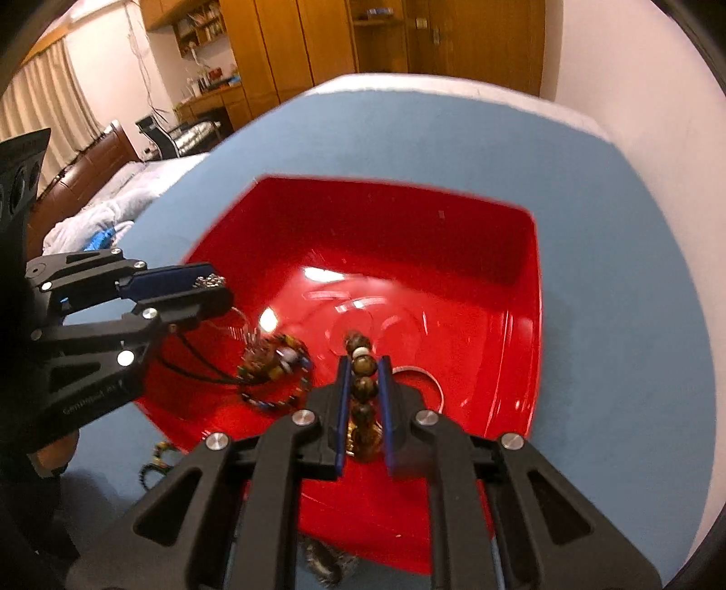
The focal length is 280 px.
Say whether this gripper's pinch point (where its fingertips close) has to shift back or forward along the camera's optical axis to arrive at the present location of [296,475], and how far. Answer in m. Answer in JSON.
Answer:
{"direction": "back", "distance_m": 0.069}

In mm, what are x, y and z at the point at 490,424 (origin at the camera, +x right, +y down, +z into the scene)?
(83, 84, 159)

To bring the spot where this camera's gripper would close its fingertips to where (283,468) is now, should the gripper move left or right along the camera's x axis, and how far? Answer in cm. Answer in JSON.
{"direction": "left", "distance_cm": 2.1}

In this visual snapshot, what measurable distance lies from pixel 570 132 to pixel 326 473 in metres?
0.791

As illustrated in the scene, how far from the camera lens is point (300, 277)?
25.3cm

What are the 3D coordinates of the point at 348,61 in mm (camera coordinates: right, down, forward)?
(-118, -1633, 1408)

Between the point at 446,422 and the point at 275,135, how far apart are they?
0.594m

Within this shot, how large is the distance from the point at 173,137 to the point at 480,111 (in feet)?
7.851

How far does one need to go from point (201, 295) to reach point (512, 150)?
1.565 feet

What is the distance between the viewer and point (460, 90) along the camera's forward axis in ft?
2.027

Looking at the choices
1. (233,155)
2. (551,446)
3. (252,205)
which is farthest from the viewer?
(233,155)

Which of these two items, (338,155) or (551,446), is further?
(338,155)

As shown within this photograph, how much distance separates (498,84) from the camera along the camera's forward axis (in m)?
1.567

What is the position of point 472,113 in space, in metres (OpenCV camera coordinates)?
(0.237, -0.408, 0.483)

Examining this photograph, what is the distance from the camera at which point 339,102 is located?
57.9cm

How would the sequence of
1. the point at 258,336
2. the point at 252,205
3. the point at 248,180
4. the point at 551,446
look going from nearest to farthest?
the point at 551,446
the point at 258,336
the point at 252,205
the point at 248,180

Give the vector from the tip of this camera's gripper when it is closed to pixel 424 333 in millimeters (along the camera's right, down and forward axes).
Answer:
(44, -9, 79)

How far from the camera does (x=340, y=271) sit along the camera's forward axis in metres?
0.252

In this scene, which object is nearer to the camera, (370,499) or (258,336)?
(370,499)

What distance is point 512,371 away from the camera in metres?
0.156

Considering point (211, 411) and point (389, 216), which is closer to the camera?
point (211, 411)

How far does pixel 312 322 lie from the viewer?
0.225 metres

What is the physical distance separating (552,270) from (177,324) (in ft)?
0.974

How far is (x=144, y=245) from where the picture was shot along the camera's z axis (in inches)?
13.21

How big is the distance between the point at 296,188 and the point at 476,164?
256 mm

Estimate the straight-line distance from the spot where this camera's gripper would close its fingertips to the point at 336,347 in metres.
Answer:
0.083

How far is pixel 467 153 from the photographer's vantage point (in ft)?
1.193
